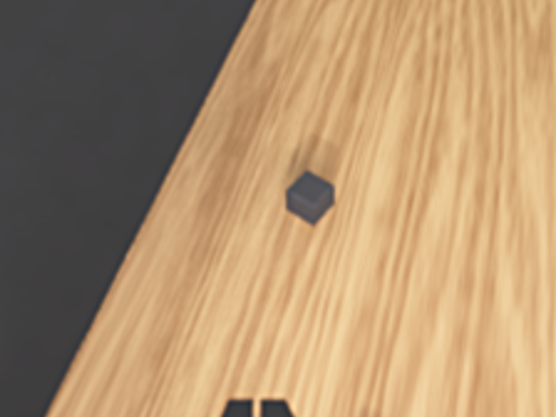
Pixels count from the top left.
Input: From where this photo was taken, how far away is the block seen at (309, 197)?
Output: 0.325 meters.
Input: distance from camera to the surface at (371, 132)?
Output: 0.375 meters.
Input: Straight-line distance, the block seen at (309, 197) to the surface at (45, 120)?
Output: 1.511 meters.
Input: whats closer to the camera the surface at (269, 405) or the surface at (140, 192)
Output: The surface at (269, 405).
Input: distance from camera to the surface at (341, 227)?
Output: 0.336 meters.
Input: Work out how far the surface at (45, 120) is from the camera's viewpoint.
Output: 1.674 meters.
